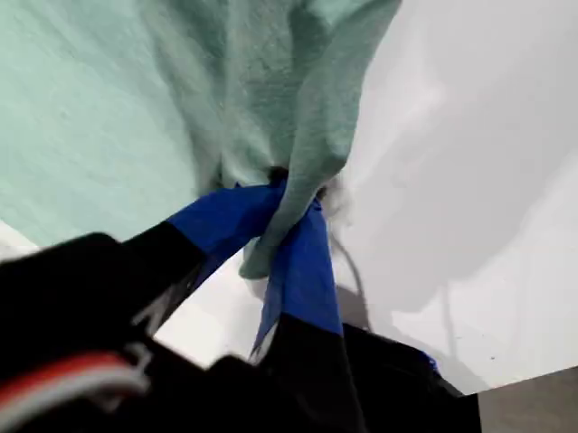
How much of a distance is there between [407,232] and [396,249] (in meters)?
0.014

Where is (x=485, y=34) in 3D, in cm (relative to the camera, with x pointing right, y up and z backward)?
(7.1, 6.6, -16.3)

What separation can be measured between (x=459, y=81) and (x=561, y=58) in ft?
0.112

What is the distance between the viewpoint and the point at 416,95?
0.607 ft

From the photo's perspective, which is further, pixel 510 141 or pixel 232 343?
pixel 232 343

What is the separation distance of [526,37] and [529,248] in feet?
0.348

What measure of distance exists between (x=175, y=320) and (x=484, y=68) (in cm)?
30.8

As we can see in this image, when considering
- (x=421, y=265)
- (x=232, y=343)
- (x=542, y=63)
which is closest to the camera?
(x=542, y=63)

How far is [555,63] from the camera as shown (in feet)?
0.535

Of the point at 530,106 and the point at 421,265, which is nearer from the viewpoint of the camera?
the point at 530,106

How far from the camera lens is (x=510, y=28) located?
0.159 meters

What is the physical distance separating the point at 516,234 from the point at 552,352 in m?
0.097

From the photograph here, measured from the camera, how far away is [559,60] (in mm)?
162

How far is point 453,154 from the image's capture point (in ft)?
0.655

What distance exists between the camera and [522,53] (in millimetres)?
164

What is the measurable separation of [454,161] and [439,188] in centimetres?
1.7

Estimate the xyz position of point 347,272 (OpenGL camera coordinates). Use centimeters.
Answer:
(3.6, -3.4, -27.0)

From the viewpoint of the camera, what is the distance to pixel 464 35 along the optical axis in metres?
0.165

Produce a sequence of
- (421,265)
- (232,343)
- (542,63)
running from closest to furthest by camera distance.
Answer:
(542,63)
(421,265)
(232,343)

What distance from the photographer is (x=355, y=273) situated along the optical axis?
0.268 metres

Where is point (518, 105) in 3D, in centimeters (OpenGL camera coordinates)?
(9.0, 4.4, -17.7)

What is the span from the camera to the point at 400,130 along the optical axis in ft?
0.652

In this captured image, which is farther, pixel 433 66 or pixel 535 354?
pixel 535 354
